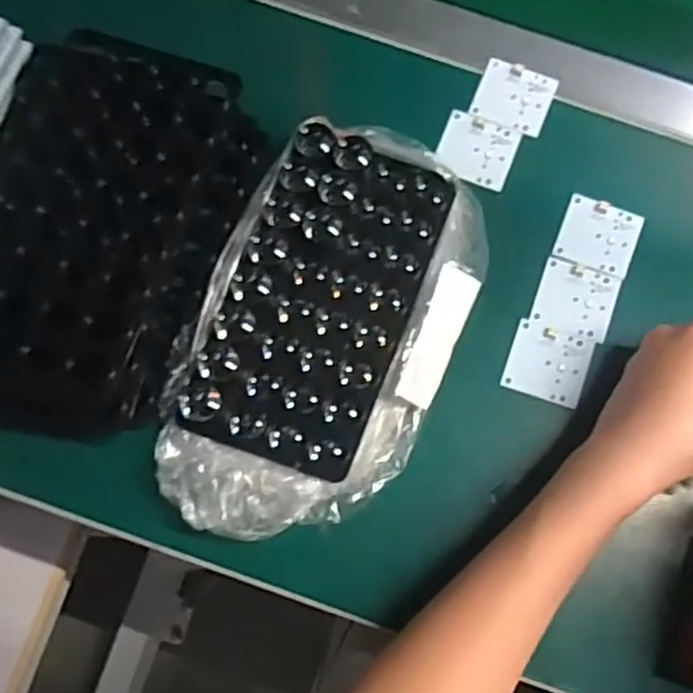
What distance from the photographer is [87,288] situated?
0.372 meters

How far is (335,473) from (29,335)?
0.168 m

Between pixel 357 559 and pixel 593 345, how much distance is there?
7.41 inches

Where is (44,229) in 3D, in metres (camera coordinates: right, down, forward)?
(-0.150, -0.056, 0.383)

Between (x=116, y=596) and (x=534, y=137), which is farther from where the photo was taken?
(x=116, y=596)

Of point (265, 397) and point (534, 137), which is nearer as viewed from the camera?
point (265, 397)

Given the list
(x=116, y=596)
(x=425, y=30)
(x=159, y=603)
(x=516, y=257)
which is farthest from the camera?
(x=116, y=596)

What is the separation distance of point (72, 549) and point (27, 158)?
1.238 feet

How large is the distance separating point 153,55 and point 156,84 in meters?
0.015

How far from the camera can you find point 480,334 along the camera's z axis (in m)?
0.403

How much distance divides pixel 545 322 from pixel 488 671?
0.667ft

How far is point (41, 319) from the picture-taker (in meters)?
0.368

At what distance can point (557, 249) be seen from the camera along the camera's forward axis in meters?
0.414

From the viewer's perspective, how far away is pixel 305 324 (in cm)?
40.0

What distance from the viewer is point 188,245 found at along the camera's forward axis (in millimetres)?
427

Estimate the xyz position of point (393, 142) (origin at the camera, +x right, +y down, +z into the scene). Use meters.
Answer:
(0.032, -0.116, 0.413)

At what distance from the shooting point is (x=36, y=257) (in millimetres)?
379

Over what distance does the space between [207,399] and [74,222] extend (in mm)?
112

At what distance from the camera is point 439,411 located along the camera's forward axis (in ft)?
1.276

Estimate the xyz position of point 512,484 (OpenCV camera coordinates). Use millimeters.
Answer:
(96, 80, 370)

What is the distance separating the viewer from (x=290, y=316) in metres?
0.401

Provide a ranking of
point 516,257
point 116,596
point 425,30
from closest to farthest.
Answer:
point 516,257 → point 425,30 → point 116,596

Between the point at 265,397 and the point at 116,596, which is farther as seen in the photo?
the point at 116,596
